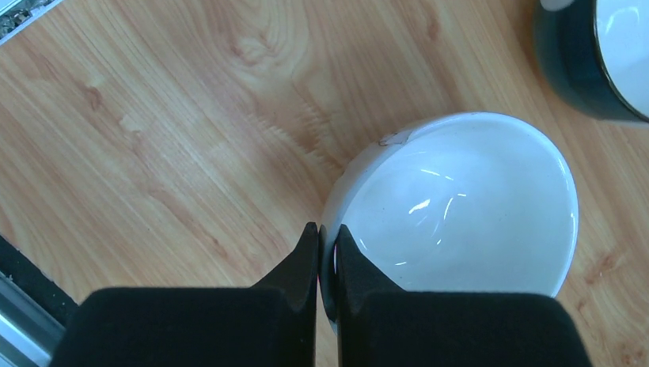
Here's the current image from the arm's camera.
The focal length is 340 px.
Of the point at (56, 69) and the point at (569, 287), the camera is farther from the point at (569, 287).
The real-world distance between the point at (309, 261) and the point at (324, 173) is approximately 0.106 m.
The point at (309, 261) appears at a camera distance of 0.099 m.
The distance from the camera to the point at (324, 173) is 0.200 m.
